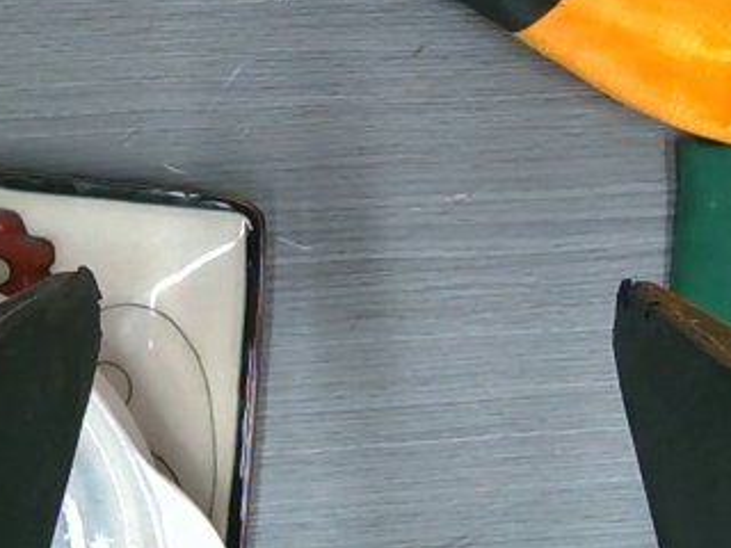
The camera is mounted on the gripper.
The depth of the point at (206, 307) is 290 mm.
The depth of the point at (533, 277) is 313 mm.
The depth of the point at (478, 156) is 308 mm.
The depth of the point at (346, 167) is 306 mm.
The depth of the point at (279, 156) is 304 mm.
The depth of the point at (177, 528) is 271 mm.
